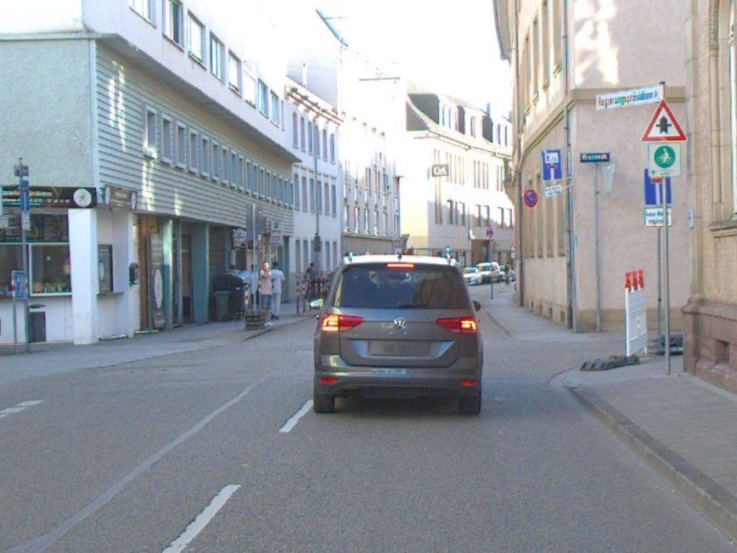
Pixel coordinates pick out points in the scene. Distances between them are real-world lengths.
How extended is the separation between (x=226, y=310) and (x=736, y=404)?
104 feet

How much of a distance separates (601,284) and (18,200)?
12655mm

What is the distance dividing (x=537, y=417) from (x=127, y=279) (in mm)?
20621

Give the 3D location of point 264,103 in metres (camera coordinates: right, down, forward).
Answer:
(-4.48, -7.12, 59.31)

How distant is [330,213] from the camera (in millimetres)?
77636

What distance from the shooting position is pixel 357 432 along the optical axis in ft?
42.4

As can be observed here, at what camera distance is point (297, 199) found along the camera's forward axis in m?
68.9

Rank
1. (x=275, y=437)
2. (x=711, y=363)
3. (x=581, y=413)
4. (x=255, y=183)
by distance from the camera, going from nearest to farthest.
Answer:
(x=275, y=437) < (x=581, y=413) < (x=711, y=363) < (x=255, y=183)

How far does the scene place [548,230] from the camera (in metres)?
36.5

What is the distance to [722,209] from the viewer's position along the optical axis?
1613 centimetres

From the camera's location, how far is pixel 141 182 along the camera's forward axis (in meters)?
33.6

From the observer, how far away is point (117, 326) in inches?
1310

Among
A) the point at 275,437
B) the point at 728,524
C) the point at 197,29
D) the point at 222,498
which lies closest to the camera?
the point at 728,524

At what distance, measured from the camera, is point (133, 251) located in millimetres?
33451

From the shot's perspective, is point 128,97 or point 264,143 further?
point 264,143

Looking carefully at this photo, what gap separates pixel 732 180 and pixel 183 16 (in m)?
27.4

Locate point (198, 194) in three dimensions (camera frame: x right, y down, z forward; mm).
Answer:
(-5036, -2329, 40882)

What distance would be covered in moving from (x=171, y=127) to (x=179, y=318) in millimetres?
5906

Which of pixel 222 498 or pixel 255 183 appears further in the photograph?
pixel 255 183

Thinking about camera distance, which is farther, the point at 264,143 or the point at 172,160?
the point at 264,143

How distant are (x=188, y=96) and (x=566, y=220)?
1287 cm

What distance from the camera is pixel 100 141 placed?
97.7 ft

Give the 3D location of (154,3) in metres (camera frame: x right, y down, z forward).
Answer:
(-5.73, -6.97, 37.13)
